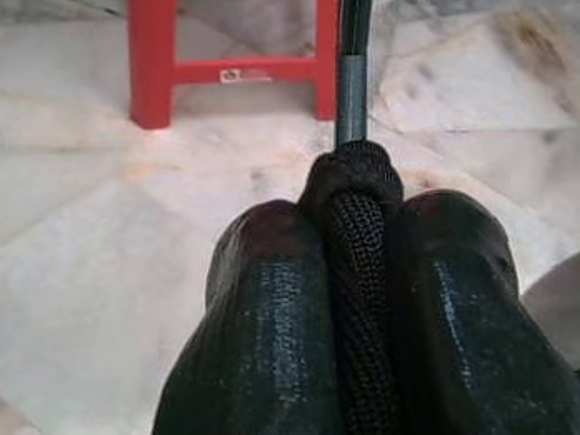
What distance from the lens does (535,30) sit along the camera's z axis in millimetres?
1137

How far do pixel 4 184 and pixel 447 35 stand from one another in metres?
0.729

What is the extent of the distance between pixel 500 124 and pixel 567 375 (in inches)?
40.57

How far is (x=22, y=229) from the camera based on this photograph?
0.856 metres

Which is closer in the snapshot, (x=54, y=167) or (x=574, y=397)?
(x=574, y=397)

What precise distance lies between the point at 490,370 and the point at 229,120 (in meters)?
0.920

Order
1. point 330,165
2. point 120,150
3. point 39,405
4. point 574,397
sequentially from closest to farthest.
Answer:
1. point 574,397
2. point 330,165
3. point 39,405
4. point 120,150

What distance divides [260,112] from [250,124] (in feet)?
0.087

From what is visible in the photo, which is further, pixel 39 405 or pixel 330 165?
pixel 39 405

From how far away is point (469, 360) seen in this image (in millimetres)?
63

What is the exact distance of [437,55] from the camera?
1.085 m

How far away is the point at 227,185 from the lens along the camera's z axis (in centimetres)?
92.0

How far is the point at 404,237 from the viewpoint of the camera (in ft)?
0.259

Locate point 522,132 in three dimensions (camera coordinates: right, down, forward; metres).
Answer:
(0.361, -0.133, 1.033)

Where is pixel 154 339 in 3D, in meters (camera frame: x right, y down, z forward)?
(-0.166, 0.148, 0.826)

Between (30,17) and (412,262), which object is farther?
(30,17)

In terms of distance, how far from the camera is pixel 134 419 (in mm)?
783

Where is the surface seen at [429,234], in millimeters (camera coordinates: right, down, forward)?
(16, 2, 77)

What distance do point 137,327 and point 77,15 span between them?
491 mm

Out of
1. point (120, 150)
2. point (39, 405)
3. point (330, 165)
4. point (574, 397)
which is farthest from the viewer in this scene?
point (120, 150)

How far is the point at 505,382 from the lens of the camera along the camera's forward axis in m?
0.061

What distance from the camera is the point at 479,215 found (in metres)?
0.083

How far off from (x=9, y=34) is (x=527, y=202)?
0.798m
